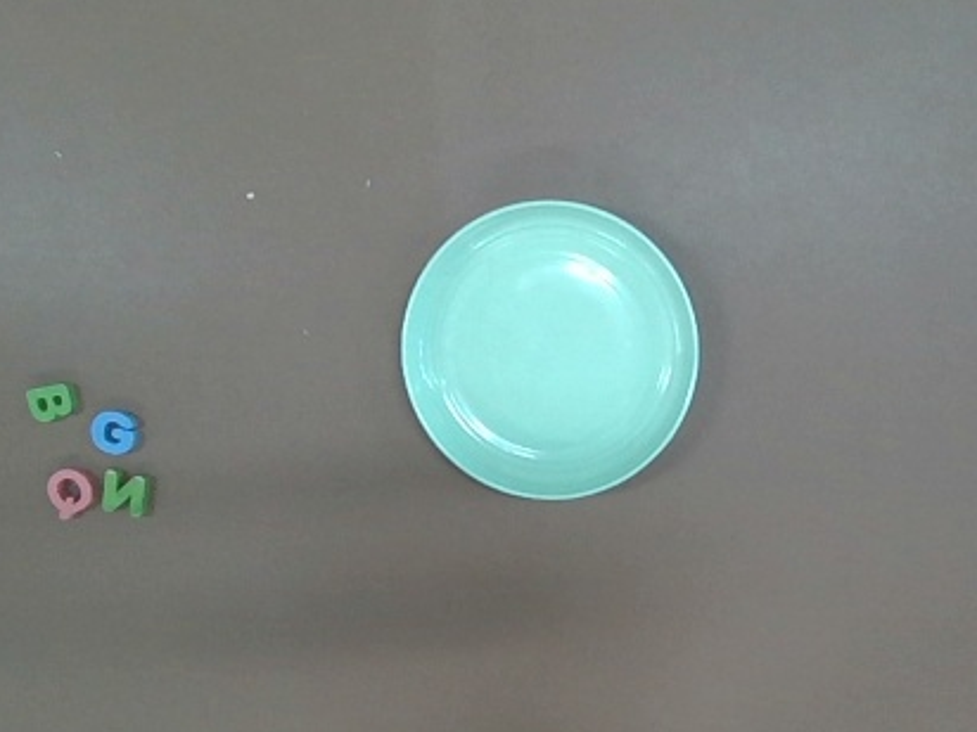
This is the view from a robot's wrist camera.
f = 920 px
From the camera, how far is the green plate? Roughly is fine. 627 millimetres
Does the green plate measure less than 400 millimetres from side to side? Reply YES or NO. YES
